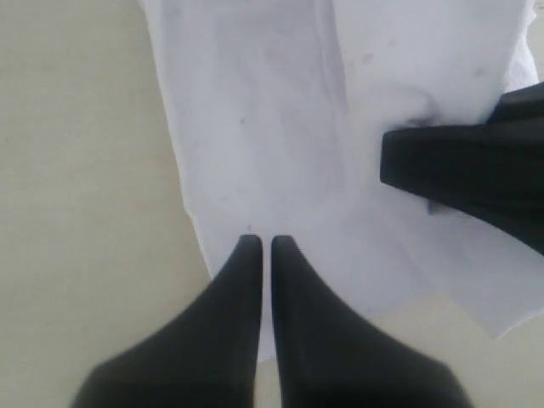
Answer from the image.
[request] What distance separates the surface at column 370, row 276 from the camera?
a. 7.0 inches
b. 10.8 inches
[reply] b.
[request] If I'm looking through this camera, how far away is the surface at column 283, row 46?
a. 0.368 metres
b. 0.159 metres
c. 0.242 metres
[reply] c.
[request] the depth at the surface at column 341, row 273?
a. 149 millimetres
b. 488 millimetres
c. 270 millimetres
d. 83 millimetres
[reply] c.
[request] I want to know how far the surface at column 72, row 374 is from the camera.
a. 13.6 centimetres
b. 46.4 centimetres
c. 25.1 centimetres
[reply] c.
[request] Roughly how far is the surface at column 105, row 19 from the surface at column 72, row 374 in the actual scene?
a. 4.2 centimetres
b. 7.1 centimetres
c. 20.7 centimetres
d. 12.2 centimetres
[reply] c.
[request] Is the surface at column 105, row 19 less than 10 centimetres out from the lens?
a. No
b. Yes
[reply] a.
